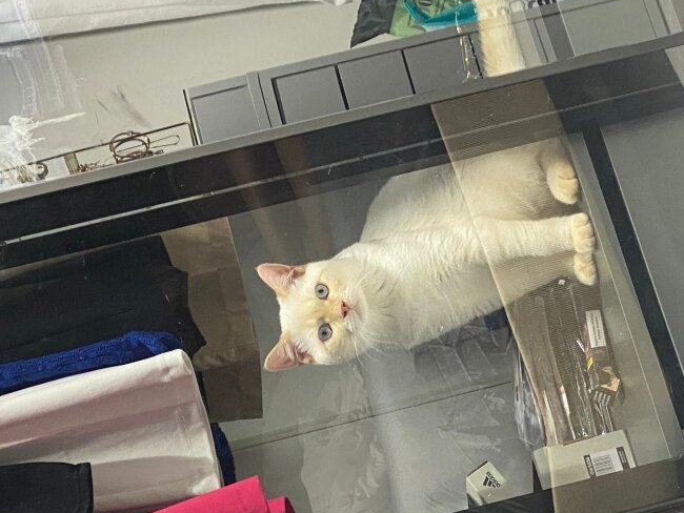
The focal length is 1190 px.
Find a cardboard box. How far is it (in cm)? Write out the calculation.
Pixel: (583, 459)
Edge pixels: (536, 469), (630, 449)
Span in the image = sqrt((630 - 536)^2 + (469 - 449)^2) = 96 px
True span: about 11.0 cm
Distance from the camera = focal length * true span / span in the image = 1190 * 11.0 / 96 = 136.4 cm
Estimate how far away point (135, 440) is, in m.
1.354
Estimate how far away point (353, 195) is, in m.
1.502
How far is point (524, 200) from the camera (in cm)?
148.0
